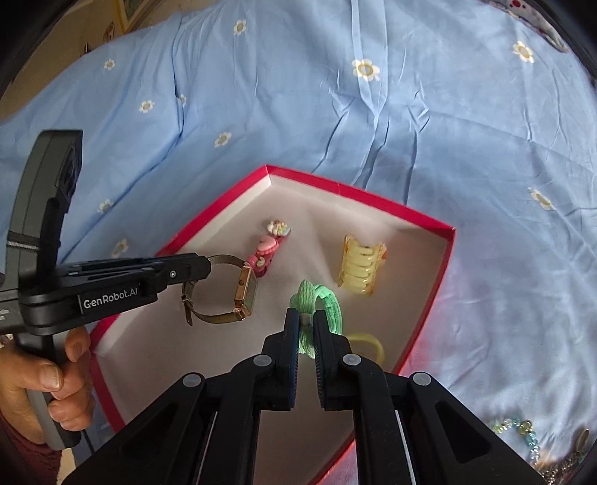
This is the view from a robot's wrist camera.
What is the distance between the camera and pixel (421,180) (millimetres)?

225

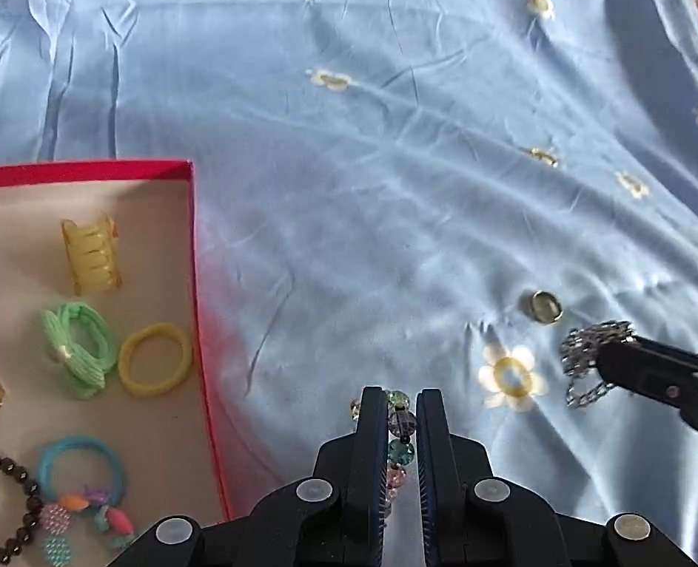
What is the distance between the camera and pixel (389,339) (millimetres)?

241

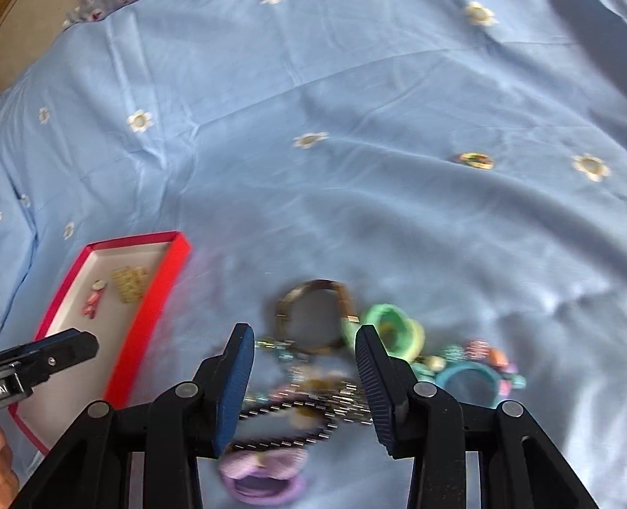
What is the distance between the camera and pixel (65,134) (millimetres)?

475

